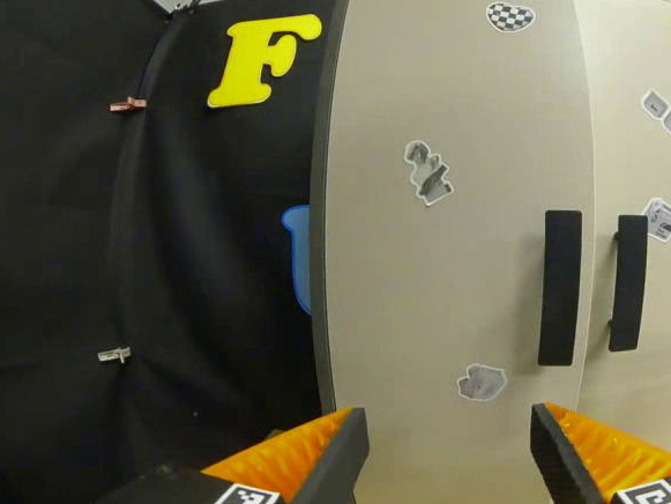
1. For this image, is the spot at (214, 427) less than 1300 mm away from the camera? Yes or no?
yes
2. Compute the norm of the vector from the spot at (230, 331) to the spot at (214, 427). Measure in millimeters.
about 370 mm
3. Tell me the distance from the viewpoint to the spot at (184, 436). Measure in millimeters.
about 936 mm
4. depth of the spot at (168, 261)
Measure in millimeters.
about 905 mm
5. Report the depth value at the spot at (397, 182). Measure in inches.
about 12.3 in
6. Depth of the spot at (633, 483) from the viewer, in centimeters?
about 5.8 cm
